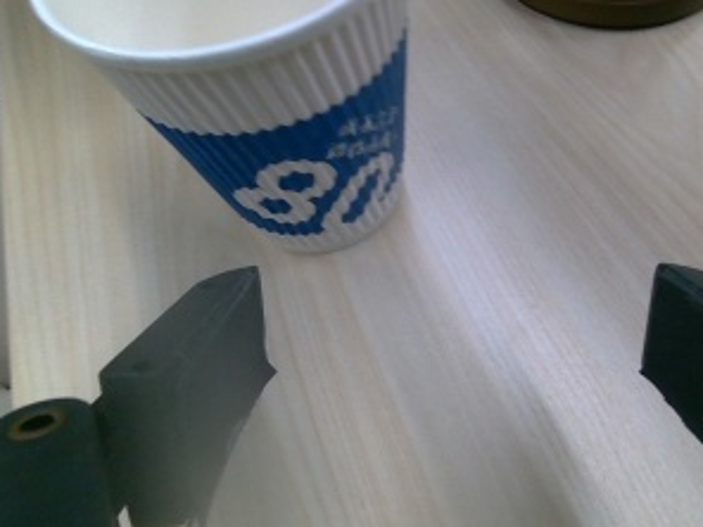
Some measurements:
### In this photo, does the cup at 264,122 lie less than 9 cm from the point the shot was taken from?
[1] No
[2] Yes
1

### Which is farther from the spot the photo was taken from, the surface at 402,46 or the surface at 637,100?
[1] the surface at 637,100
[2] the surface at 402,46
1

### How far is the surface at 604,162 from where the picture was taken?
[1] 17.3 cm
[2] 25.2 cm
1

